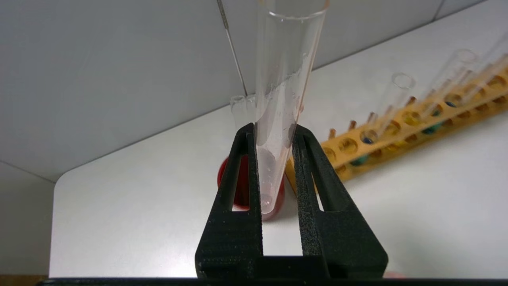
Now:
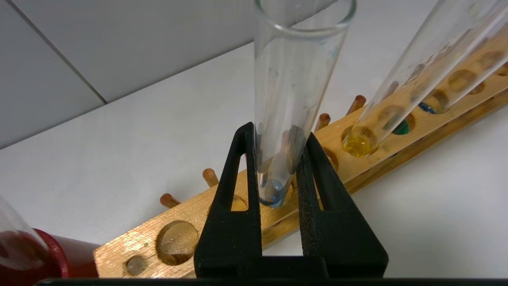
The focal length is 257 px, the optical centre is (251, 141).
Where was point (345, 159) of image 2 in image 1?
[404, 126]
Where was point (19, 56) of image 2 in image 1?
[221, 69]
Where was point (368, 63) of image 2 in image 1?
[419, 76]
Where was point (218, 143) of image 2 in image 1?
[319, 122]
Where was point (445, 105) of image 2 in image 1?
[461, 102]
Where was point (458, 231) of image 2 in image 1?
[470, 178]
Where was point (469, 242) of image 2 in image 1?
[476, 183]
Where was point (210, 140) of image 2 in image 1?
[314, 120]
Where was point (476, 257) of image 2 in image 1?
[479, 191]
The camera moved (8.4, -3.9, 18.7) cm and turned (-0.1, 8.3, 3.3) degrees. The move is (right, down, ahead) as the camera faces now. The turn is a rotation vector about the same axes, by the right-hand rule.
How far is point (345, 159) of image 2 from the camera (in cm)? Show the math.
In image 1: (404, 126)
Lens distortion: small
With the camera's turn undone = (404, 126) rotated by (0.1, -8.3, -3.3) degrees = (356, 119)
Parallax in y = 119 - 159 = -40 px
Pixels from centre = 119 - 141 = -22 px
Depth = (focal length × move down - pixels from centre × move ahead) / parallax = (257 × (-3.9) - (-22) × 18.7) / (-40) = (-1002.3 - (-411.4)) / (-40) = -590.9 / (-40) = 14.8 cm
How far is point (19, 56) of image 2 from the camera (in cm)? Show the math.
In image 1: (221, 69)
Lens distortion: small
With the camera's turn undone = (221, 69) rotated by (0.1, -8.3, -3.3) degrees = (178, 69)
Parallax in x = 178 - 19 = 159 px
Pixels from centre = 178 - 251 = -73 px
Depth = (focal length × move right - pixels from centre × move ahead) / parallax = (257 × 8.4 - (-73) × 18.7) / 159 = (2158.8 - (-1365.1)) / 159 = 3523.9 / 159 = 22.2 cm
